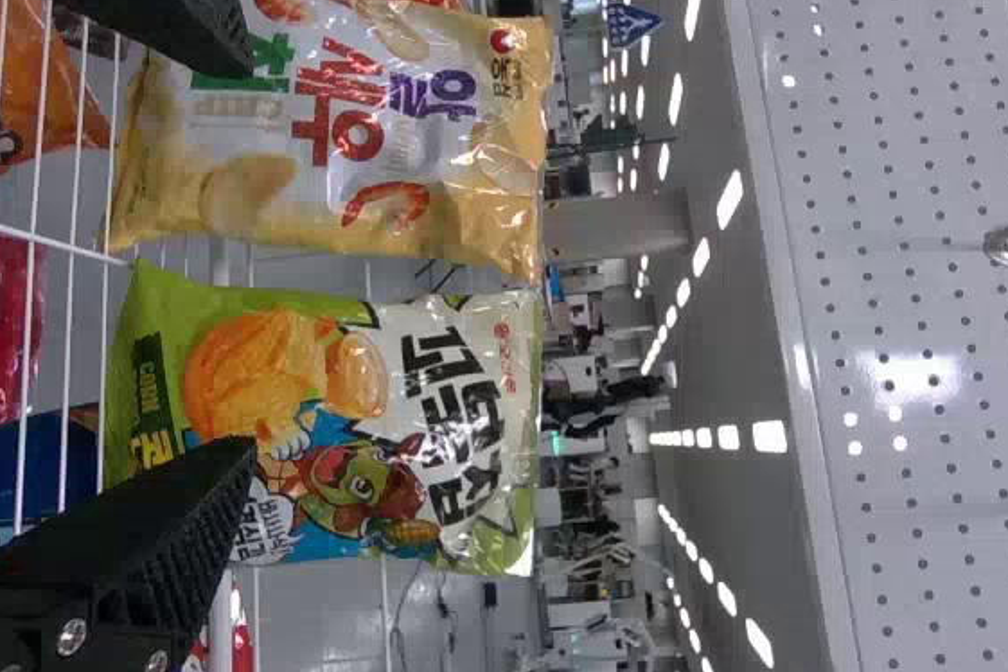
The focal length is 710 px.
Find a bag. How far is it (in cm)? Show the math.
Location: (392, 415)
Endpoints: (107, 406), (536, 438)
Apparent size = sqrt((536 - 107)^2 + (438 - 406)^2) = 430 px
Real size ≈ 21.7 cm
Depth = focal length * real size / apparent size = 710 * 21.7 / 430 = 35.8 cm
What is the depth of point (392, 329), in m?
0.386
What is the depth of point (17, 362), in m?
0.456
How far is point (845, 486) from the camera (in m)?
0.395
